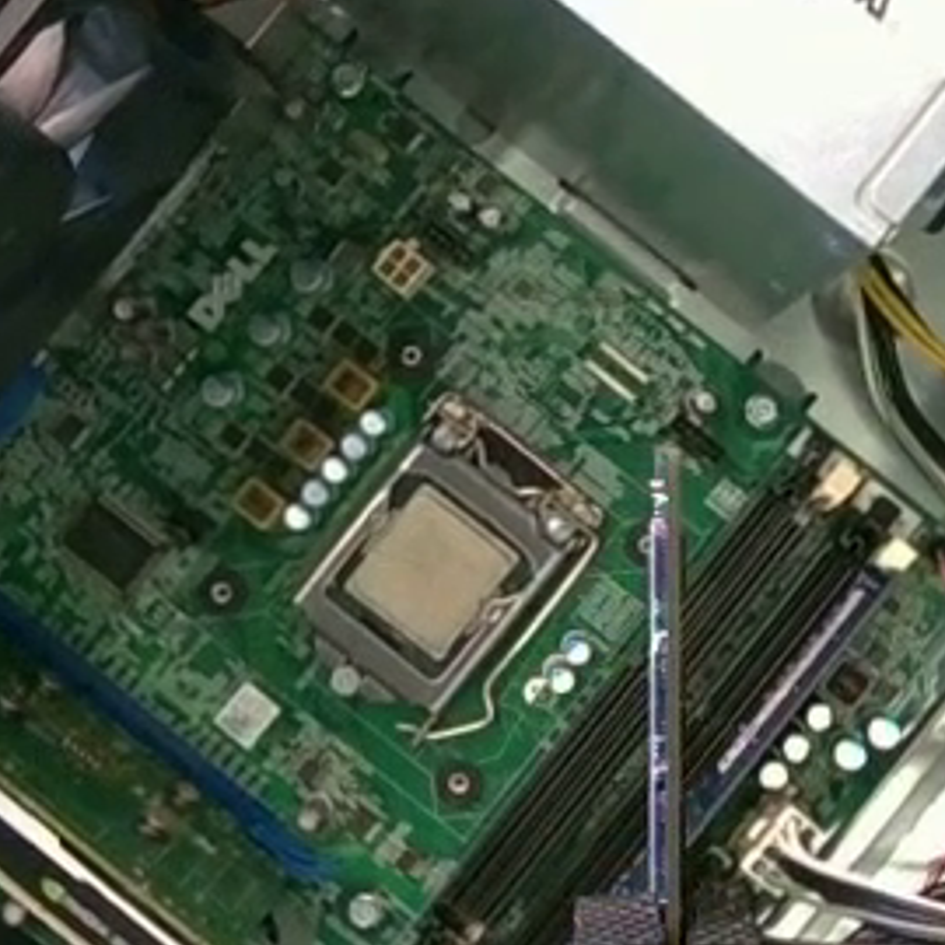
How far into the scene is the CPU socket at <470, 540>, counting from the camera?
roughly 33.8cm
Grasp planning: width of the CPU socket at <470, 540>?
roughly 6.8cm
